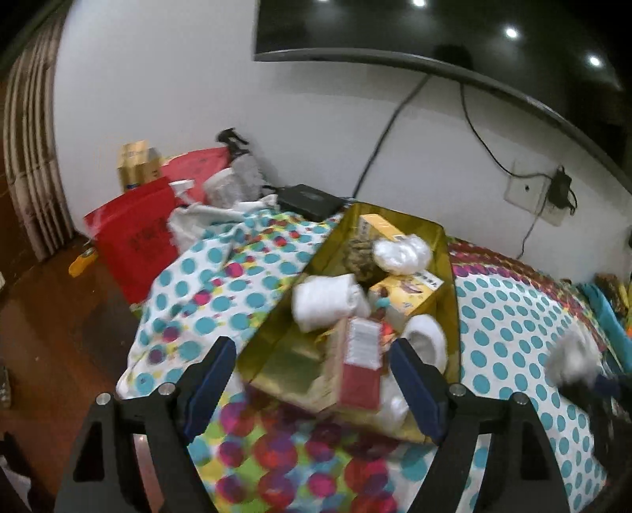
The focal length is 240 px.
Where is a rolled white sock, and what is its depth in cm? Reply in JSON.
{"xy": [328, 301], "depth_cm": 20.4}
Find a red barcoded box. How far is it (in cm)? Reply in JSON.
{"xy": [362, 366], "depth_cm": 12.8}
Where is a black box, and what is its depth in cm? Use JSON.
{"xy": [309, 200], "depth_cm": 44.7}
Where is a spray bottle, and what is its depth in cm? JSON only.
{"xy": [241, 158], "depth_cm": 45.5}
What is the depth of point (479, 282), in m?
0.324
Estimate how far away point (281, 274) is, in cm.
30.7
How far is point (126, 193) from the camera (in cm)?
26.5
